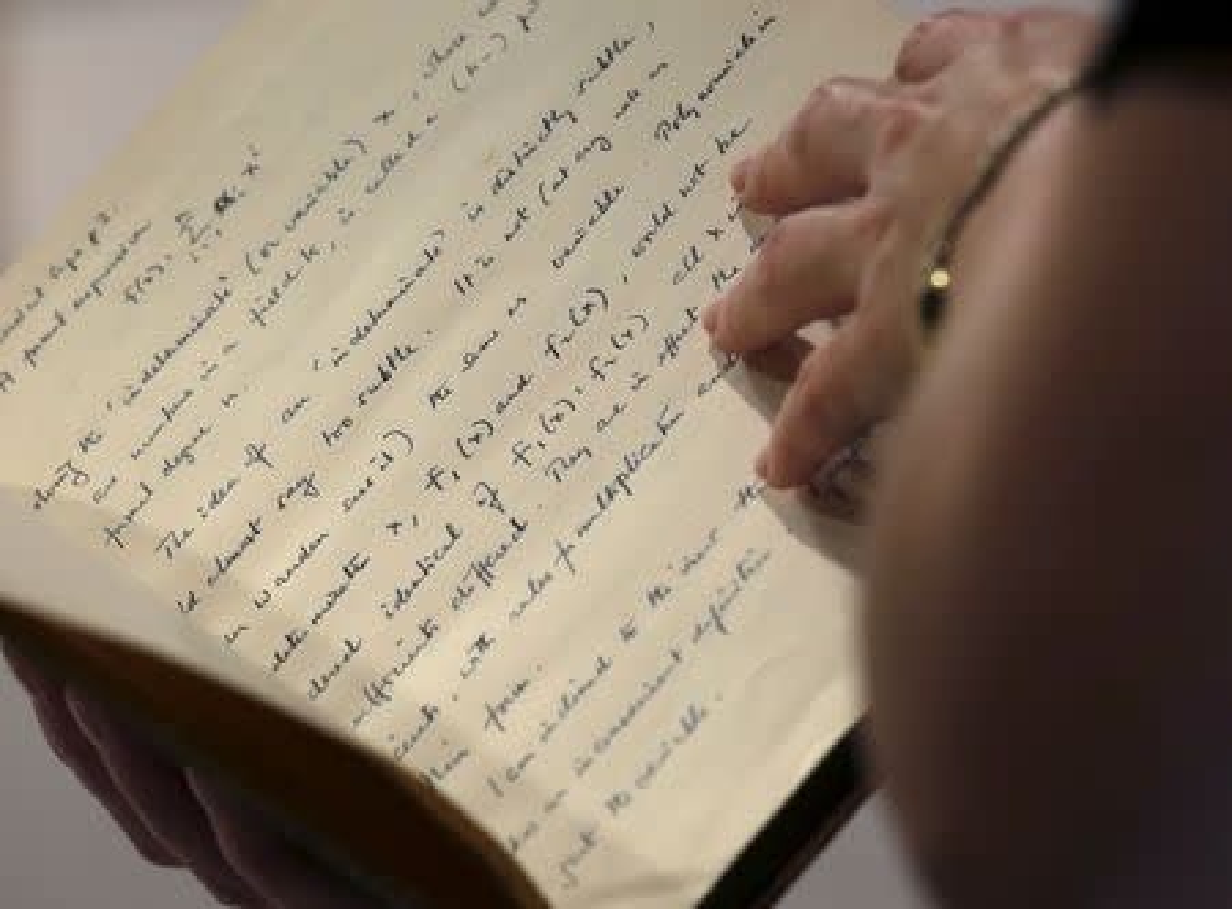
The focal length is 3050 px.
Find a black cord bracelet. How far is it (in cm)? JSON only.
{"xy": [967, 203], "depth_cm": 62.9}
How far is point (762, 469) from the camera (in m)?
0.744
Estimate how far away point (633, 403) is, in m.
0.766
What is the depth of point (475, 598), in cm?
74.7
